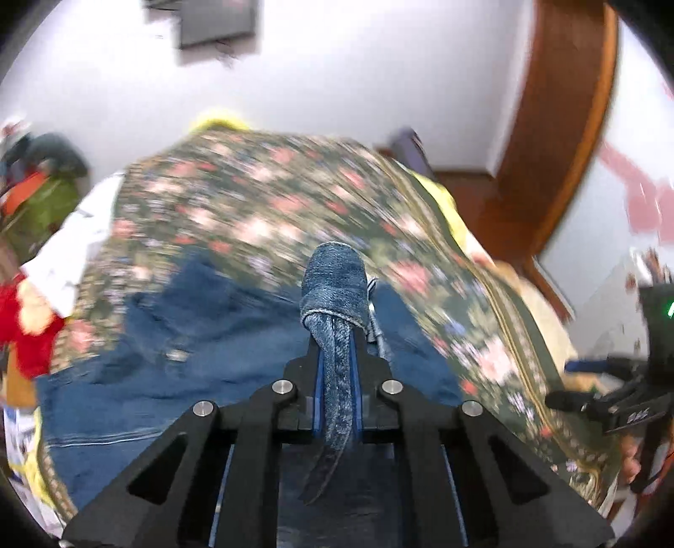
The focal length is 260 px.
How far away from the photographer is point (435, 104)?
1.377 meters

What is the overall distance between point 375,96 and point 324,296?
156.5cm

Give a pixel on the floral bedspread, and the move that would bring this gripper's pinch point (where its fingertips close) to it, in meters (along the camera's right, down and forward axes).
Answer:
(270, 202), offset (-0.114, -0.151, 0.286)

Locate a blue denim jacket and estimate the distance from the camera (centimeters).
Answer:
(219,350), 28.9 centimeters

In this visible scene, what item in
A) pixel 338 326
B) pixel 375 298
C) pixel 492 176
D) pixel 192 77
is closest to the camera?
pixel 338 326

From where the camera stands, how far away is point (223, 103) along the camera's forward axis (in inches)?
40.99

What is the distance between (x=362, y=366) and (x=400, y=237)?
335 millimetres

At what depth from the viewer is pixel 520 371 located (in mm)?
250

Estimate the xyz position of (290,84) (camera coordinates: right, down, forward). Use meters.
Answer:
(-0.254, -0.989, 1.088)

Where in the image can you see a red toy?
[25, 321]

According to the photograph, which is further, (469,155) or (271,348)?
(469,155)

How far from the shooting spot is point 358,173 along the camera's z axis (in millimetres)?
531

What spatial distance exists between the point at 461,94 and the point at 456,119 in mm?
203

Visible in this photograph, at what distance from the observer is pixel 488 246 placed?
50.33 inches

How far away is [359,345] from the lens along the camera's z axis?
0.335ft

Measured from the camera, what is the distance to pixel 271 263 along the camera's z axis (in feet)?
1.136

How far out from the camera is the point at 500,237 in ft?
4.463

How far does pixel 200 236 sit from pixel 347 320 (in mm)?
370

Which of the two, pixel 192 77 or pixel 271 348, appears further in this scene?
pixel 192 77

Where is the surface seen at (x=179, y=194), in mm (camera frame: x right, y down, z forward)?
(-355, -174, 483)
